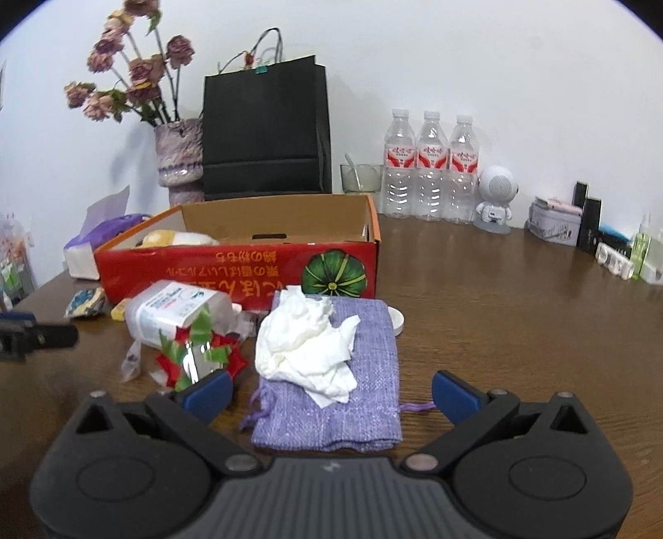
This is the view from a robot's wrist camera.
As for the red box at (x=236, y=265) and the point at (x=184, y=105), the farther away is the point at (x=184, y=105).
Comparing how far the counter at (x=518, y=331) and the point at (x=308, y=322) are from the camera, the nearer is the point at (x=308, y=322).
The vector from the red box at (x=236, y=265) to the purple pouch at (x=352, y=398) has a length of 17 cm.
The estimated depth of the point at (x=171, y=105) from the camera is 55 cm.
